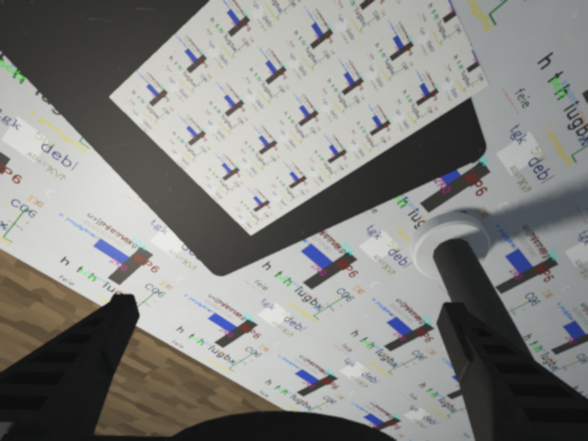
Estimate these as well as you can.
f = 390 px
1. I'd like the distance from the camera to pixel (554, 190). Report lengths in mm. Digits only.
436
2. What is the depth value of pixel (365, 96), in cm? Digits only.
37.6
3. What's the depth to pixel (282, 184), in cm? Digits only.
43.2
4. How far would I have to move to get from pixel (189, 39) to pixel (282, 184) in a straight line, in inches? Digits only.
6.6
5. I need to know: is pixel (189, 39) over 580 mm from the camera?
no
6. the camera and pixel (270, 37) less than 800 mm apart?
yes
